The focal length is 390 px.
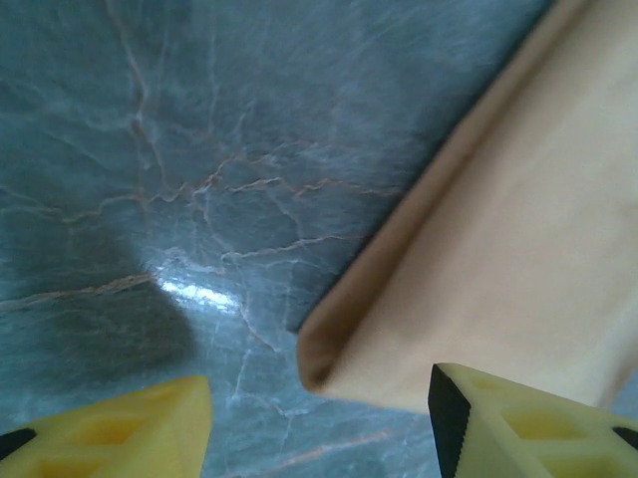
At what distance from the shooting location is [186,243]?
3.25 inches

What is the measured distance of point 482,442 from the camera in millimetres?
63

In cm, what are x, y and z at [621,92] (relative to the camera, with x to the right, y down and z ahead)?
(8.5, -4.1, 10.8)

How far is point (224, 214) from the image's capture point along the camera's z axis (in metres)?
0.08

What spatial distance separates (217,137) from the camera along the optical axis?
0.07 meters

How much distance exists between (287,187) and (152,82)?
34 mm

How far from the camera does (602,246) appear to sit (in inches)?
5.35

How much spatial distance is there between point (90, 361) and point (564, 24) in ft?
0.45

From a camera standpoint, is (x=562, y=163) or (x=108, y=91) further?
(x=562, y=163)

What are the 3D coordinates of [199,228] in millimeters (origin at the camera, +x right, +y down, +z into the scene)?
(-24, -2, 82)

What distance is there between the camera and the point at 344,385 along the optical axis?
0.10 m

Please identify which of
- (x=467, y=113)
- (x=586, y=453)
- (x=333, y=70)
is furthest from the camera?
(x=467, y=113)

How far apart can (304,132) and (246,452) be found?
0.11 metres

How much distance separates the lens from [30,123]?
0.06 m

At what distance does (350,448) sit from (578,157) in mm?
137

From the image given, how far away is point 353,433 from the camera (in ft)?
0.52

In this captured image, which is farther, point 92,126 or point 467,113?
point 467,113

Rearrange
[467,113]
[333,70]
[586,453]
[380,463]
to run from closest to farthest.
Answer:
[586,453] → [333,70] → [467,113] → [380,463]

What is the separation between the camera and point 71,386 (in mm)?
89

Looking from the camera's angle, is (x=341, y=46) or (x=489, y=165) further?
(x=489, y=165)

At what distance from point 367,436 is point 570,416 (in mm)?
115

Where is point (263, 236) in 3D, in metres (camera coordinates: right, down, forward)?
(-0.012, -0.001, 0.090)

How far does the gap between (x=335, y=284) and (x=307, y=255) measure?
15 millimetres
